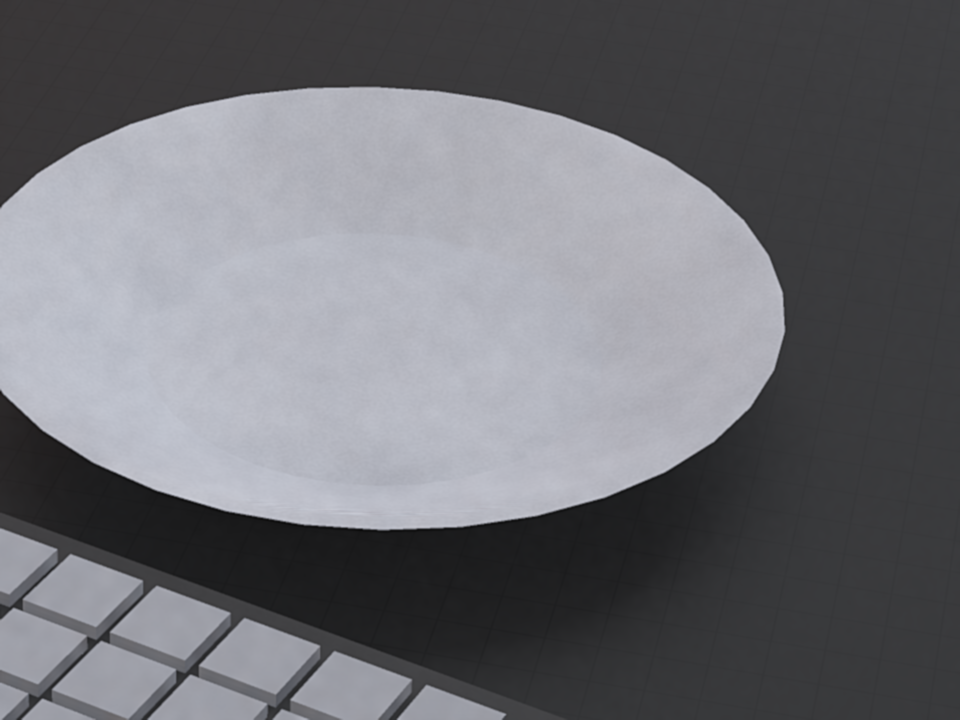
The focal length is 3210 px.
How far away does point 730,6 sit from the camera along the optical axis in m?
0.842

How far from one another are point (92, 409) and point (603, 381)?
0.362 ft

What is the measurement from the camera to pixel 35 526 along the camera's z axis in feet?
2.022

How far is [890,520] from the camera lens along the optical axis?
0.655 m

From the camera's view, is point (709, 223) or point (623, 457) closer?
point (623, 457)

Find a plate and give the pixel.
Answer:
(380, 308)

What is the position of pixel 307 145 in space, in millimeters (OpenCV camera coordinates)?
(-40, -50, 741)

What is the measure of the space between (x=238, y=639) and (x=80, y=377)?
0.323ft

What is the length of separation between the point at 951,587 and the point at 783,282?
0.114 metres

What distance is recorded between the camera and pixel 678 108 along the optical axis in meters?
0.794

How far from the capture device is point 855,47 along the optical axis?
82.6cm

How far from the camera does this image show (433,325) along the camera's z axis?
27.55 inches

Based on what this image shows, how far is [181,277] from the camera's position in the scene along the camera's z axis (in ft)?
2.329

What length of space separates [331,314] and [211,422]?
4.9 cm

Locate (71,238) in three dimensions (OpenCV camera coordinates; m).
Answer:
(-0.089, -0.027, 0.702)

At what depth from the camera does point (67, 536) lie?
63.7 cm

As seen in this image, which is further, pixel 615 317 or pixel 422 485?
pixel 615 317

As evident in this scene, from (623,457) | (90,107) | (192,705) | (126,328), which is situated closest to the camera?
(192,705)
